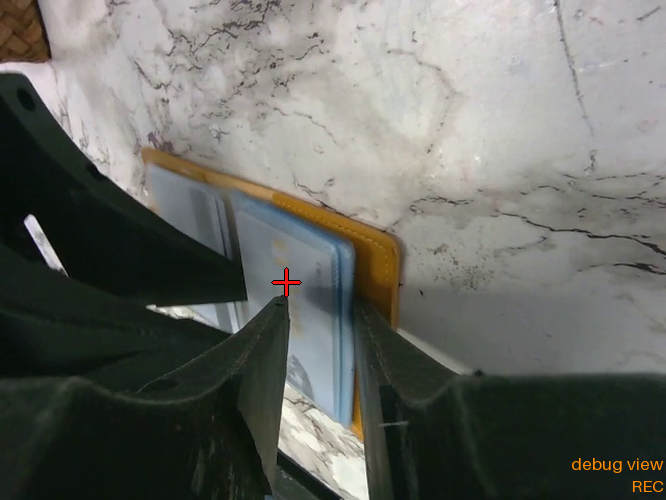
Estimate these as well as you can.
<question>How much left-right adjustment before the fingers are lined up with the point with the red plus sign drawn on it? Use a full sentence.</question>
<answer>The sideways correction needed to align the end effector with the point with the red plus sign drawn on it is 0.014 m to the left.</answer>
